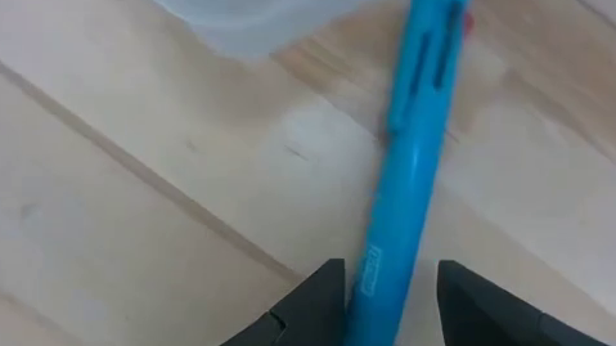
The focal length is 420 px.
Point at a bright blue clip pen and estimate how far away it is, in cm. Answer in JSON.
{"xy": [435, 27], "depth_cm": 11.4}
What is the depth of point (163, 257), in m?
0.107
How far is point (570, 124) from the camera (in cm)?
12.7
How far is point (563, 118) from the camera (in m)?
0.127
